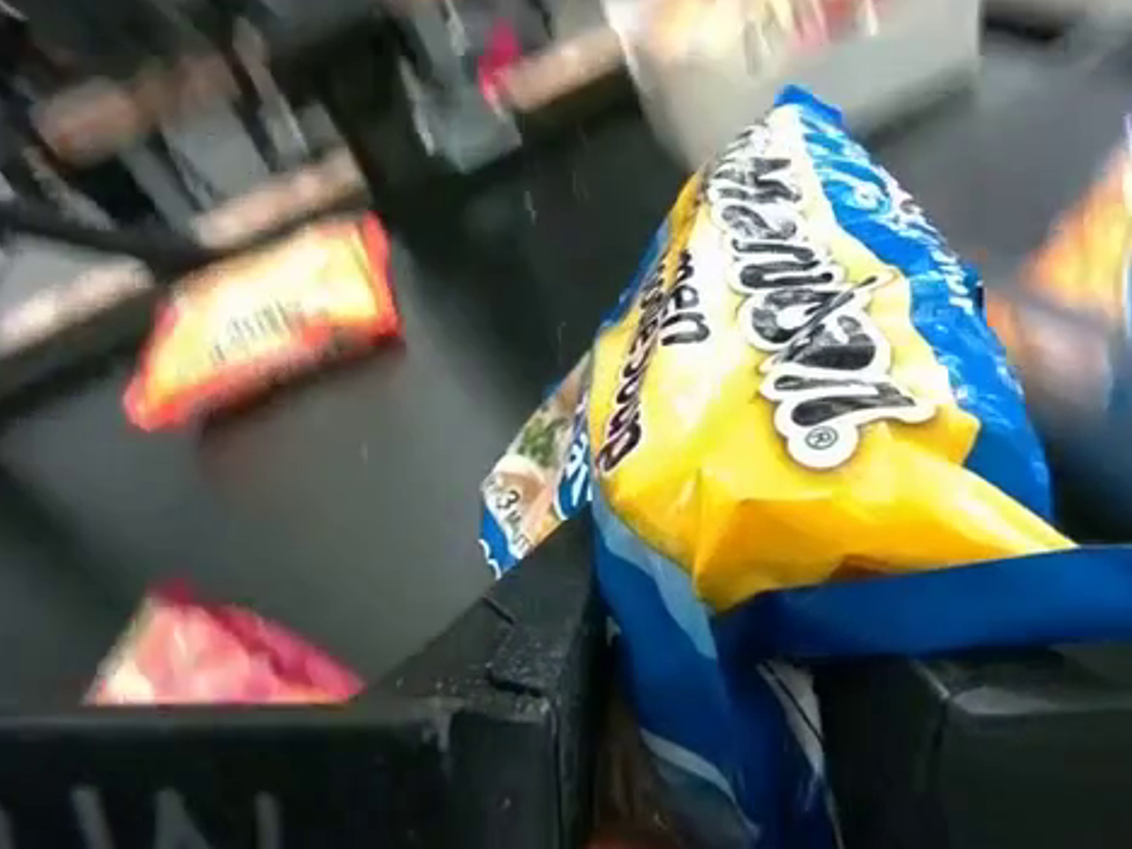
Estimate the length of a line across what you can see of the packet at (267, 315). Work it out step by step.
Real size ~ 14.3 cm
Edge pixels: (139, 369), (385, 267)
Size in the image = sqrt((385 - 139)**2 + (369 - 267)**2) = 266 px
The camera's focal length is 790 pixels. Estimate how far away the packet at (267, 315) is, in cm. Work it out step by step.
Depth = focal length * real size / size in the image = 790 * 14.3 / 266 = 42.5 cm
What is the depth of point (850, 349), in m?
0.077
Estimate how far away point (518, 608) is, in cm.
7.3
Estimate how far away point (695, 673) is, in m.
0.075
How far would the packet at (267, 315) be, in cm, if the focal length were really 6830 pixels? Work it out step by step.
Depth = focal length * real size / size in the image = 6830 * 14.3 / 266 = 367.2 cm
